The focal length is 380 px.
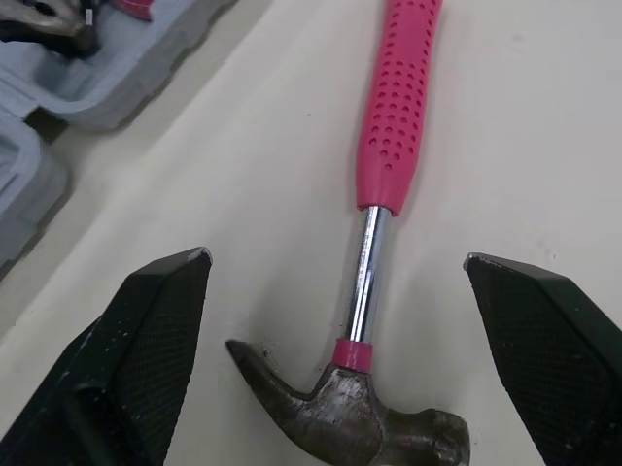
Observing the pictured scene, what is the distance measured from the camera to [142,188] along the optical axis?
13.9cm

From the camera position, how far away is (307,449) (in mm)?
105

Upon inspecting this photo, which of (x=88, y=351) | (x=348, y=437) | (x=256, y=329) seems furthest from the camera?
(x=256, y=329)

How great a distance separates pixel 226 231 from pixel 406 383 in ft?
0.26

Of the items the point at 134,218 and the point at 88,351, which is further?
the point at 134,218

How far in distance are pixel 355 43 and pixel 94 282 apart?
0.448 ft

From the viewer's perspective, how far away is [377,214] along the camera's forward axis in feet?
0.42

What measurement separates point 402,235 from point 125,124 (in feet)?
0.37

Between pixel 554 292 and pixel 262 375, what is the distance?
8.0 cm

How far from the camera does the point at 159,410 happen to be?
0.07m

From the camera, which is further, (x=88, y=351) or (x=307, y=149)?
(x=307, y=149)

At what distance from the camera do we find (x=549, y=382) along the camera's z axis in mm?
68

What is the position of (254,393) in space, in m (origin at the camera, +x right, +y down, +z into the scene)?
(-0.018, 0.049, 0.118)

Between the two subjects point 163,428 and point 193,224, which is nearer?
point 163,428

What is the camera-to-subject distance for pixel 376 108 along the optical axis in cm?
13.4

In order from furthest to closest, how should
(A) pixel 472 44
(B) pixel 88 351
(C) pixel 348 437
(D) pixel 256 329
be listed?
(A) pixel 472 44 > (D) pixel 256 329 > (C) pixel 348 437 > (B) pixel 88 351

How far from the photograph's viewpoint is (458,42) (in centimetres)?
15.6

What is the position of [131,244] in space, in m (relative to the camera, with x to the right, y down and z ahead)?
(-0.064, 0.003, 0.133)

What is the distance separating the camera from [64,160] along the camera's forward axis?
14.2cm

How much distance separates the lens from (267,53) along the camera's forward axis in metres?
0.15

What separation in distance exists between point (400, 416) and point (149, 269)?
8.0 centimetres

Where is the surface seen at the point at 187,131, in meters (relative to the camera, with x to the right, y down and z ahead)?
(-0.048, -0.040, 0.145)

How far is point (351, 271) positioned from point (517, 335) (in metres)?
0.06
